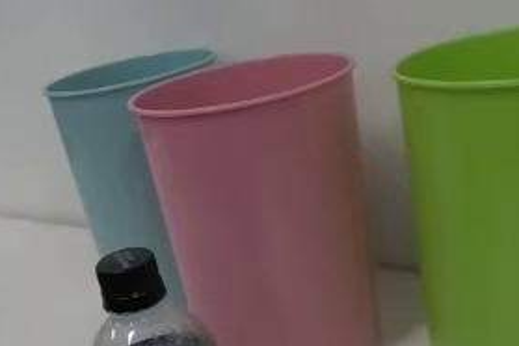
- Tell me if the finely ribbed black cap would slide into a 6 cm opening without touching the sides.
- Yes.
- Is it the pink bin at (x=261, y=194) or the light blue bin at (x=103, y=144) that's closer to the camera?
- The pink bin.
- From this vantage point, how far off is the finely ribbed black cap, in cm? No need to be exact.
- About 35 cm.
